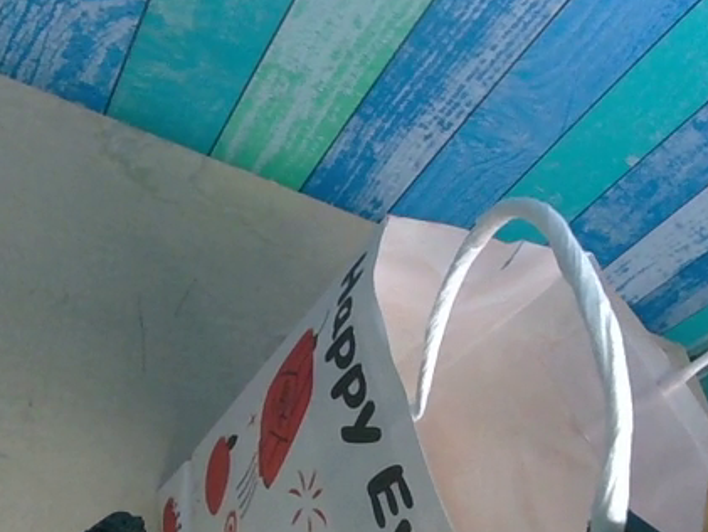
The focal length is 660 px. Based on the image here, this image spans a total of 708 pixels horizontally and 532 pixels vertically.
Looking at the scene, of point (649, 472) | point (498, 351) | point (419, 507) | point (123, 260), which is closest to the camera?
point (419, 507)

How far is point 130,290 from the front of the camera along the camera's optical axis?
0.464 m

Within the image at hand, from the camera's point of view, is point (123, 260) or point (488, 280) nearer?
point (488, 280)

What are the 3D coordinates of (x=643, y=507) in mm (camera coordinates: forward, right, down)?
(256, 117, 97)

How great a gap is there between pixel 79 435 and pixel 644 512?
12.11 inches

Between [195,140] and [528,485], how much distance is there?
1.431 feet

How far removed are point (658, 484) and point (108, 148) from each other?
1.514ft

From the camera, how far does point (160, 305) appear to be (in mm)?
471

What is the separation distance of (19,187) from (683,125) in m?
0.586

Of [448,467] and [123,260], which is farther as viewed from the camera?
[123,260]

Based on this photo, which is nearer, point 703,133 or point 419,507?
point 419,507

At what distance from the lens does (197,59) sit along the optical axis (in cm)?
54.9

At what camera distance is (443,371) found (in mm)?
323

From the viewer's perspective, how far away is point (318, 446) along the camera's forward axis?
207mm

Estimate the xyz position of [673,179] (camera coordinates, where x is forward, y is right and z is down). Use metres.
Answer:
(0.689, 0.335, -0.090)

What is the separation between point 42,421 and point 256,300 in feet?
0.624

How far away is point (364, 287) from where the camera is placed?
0.203 metres

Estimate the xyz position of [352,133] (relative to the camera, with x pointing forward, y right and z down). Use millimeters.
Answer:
(617, -1, -121)

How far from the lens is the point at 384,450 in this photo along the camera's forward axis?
0.584 ft

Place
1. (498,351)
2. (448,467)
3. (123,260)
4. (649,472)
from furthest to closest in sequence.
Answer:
1. (123,260)
2. (448,467)
3. (498,351)
4. (649,472)

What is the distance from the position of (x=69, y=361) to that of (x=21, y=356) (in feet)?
0.091

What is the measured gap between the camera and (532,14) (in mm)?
546

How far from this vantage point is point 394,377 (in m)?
0.178
